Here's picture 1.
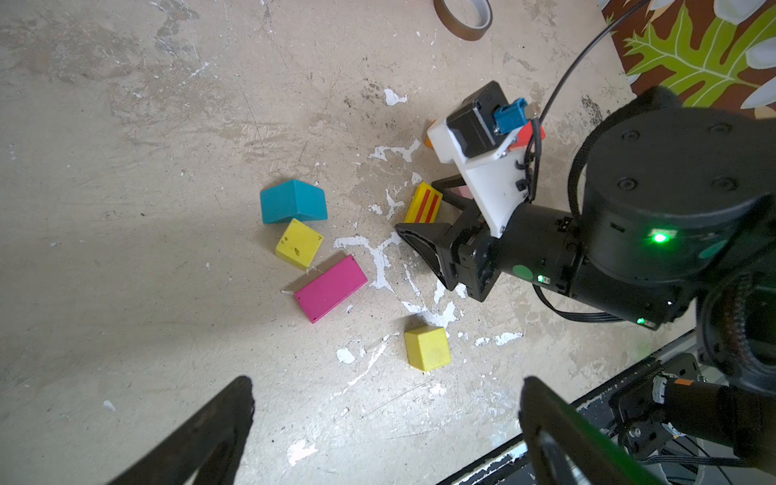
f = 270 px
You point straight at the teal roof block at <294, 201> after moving 7.6 centimetres left and 1.1 centimetres up.
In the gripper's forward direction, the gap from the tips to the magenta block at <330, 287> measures 13.6 centimetres.
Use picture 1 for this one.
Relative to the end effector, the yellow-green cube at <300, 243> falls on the left.
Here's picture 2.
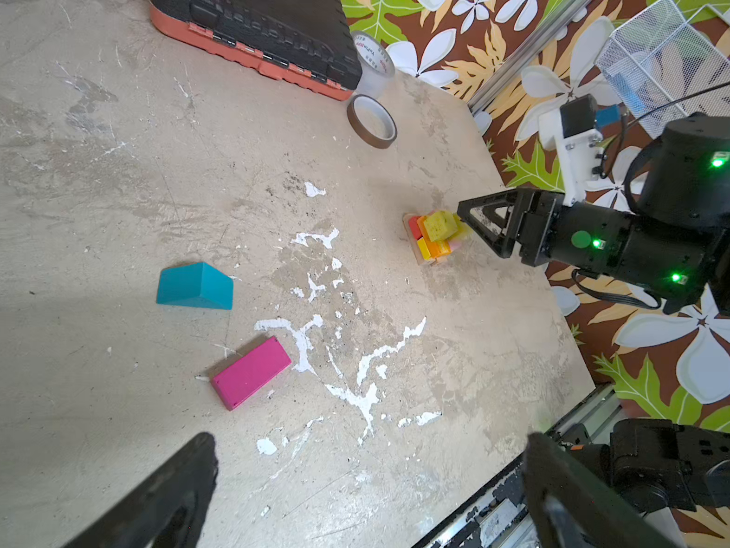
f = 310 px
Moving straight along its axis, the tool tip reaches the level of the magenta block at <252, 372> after 14.1 centimetres.
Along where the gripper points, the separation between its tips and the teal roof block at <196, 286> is 16.4 centimetres.
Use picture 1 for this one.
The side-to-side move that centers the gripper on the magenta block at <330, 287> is 4.7 centimetres left.
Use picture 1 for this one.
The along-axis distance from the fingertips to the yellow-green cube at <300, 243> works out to 13.9 centimetres.
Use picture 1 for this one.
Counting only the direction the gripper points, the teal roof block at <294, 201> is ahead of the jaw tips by 16.1 centimetres.
